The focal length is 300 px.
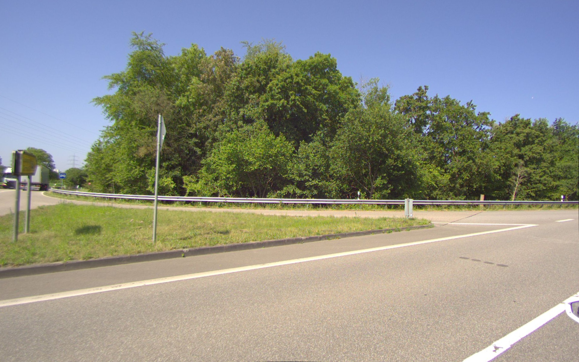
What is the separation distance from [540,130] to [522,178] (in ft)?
28.1

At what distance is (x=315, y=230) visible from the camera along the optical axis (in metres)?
8.99

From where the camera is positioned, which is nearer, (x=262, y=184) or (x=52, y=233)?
(x=52, y=233)

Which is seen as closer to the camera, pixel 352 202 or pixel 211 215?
pixel 211 215

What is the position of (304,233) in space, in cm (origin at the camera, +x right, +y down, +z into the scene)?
(36, 139, 842)

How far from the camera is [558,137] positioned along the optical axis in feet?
176

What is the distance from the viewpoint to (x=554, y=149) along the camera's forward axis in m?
53.1

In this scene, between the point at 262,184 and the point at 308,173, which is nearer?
the point at 308,173

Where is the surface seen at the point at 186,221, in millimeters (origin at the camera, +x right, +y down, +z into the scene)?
(-3432, 1211, 9687)

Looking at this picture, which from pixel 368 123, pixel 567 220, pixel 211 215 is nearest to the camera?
pixel 211 215

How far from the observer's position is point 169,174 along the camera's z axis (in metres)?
33.2

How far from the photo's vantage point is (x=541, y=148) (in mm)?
47273

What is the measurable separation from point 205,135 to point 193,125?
2.54m

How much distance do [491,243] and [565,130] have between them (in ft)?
206

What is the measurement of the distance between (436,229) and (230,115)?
1079 inches

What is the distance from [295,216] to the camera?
12.7m

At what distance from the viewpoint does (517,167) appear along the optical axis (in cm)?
4574

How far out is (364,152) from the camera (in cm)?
2979

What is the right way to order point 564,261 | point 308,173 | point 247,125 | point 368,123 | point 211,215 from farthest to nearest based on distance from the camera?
point 247,125, point 308,173, point 368,123, point 211,215, point 564,261

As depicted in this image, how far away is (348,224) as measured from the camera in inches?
404

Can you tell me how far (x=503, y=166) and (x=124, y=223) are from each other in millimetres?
52297

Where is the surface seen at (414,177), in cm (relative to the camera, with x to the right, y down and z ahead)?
(1115, -46, 2698)

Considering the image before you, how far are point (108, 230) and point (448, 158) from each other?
4507cm
